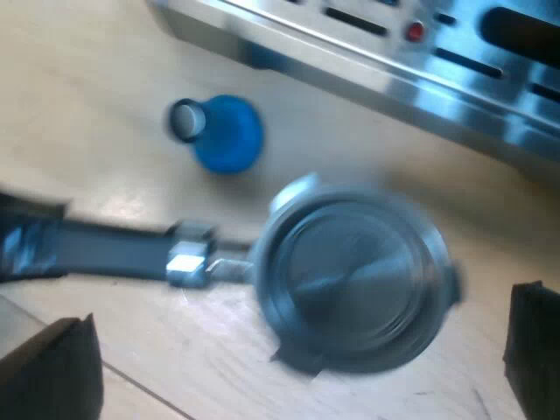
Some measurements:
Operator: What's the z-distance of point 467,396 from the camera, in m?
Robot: 0.323 m
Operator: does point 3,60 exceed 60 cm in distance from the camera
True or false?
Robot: false
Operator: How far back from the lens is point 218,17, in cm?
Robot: 29.7 cm
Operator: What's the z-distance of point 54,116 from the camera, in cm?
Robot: 38.6 cm
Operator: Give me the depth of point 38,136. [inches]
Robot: 15.3 in
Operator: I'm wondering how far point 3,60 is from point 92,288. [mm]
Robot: 180 mm
